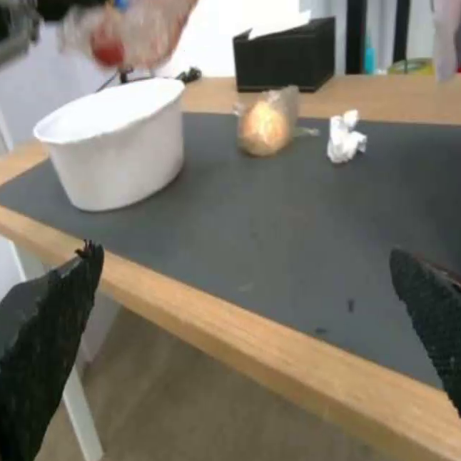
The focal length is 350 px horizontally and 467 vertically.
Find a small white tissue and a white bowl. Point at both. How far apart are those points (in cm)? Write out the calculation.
Small white tissue: pixel (346, 141), depth ≈ 47.5 cm
White bowl: pixel (113, 141), depth ≈ 44.1 cm
Difference in the image plane ≈ 31.0 cm
Depth difference = 47.5 - 44.1 = 3.4 cm
Total distance = √(difference in the image plane² + depth difference²) = √(31.0² + 3.4²) = 31.2 cm
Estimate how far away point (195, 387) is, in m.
1.296
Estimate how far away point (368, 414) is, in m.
0.233
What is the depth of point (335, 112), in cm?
63.1
